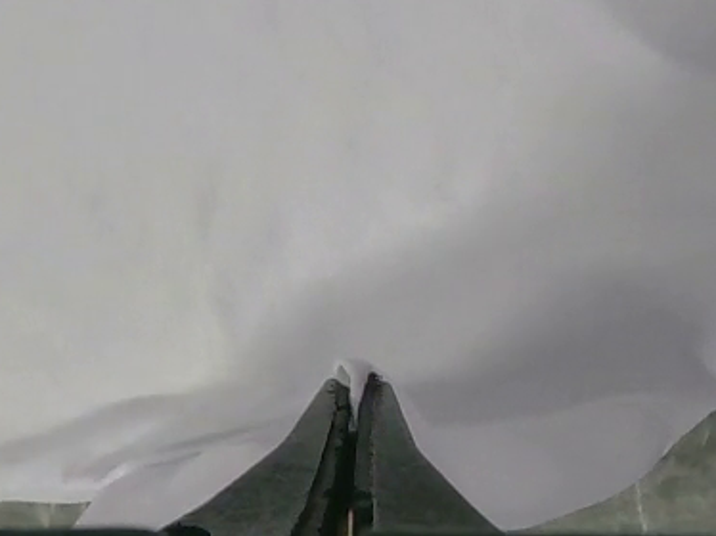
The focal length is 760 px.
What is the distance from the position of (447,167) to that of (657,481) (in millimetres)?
132

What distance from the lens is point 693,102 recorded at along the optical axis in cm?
22.3

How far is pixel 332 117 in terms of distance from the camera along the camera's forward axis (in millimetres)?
251

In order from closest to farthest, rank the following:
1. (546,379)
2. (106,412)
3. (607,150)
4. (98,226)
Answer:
1. (607,150)
2. (546,379)
3. (98,226)
4. (106,412)

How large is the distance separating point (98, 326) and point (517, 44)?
185 millimetres

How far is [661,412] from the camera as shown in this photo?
250mm

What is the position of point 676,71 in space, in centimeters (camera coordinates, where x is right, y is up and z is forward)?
(9.5, 5.8, 22.2)

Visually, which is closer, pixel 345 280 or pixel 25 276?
pixel 345 280

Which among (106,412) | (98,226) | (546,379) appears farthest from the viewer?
(106,412)

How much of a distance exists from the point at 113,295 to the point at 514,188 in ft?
0.51

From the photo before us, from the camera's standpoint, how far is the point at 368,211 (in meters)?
0.26

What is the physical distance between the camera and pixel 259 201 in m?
0.27

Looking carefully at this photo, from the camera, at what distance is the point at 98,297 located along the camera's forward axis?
11.42 inches

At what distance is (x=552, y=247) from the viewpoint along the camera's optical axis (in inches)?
9.63

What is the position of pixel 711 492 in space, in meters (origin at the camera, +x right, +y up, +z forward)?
(0.123, -0.078, 0.253)

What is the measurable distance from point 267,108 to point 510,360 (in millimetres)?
119

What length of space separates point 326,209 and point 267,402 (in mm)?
79

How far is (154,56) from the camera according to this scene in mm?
260

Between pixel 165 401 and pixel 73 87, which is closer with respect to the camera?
pixel 73 87

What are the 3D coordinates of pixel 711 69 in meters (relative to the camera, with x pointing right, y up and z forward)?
(0.104, 0.058, 0.220)

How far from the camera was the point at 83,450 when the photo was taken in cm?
31.2

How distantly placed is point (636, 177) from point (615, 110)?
0.071 ft
